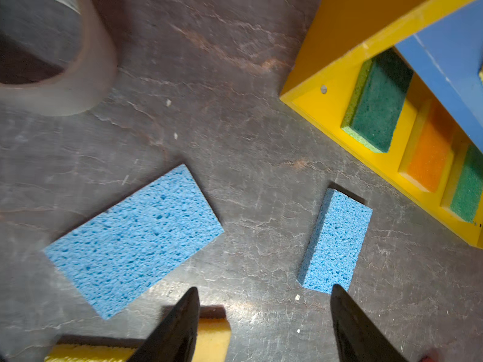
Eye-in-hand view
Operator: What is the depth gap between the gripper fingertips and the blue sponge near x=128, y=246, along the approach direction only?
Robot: Looks like 75 mm.
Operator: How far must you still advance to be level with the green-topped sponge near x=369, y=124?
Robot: Still 192 mm.
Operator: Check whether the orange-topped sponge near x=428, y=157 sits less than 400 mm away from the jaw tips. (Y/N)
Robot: Y
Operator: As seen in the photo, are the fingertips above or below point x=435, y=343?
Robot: In the photo, the fingertips are above point x=435, y=343.
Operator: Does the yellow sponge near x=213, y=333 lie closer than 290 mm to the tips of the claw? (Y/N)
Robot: Y
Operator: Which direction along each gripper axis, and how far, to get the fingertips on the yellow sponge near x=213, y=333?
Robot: The TCP reaches the yellow sponge near x=213, y=333 after a tool-frame translation of 50 mm to the left, 132 mm down and 58 mm forward.
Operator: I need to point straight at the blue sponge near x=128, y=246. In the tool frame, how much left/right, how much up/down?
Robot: In gripper coordinates, pointing the fingers straight at the blue sponge near x=128, y=246 calls for a shift of 116 mm to the left and 40 mm down.
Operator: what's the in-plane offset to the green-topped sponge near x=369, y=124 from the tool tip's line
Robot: 132 mm to the right and 32 mm up should do it.
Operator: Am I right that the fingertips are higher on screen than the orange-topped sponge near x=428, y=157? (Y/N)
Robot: N.
